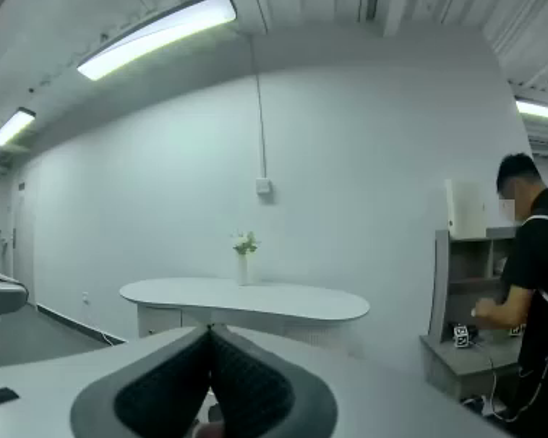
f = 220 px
<question>From the camera, how far is the spot at pixel x=352, y=288 in centimetres?</question>
<answer>123 centimetres.</answer>
<question>What distance separates the spot at pixel x=230, y=49 from the camera in centimetres?</question>
<answer>141 centimetres.</answer>
<question>Depth to the spot at pixel x=68, y=110, please. Give it in centimetres.</question>
<answer>163 centimetres.</answer>
<question>Next, the distance between the spot at pixel x=208, y=19 and the spot at pixel x=388, y=110. Give it in centimetres.</question>
<answer>116 centimetres.</answer>
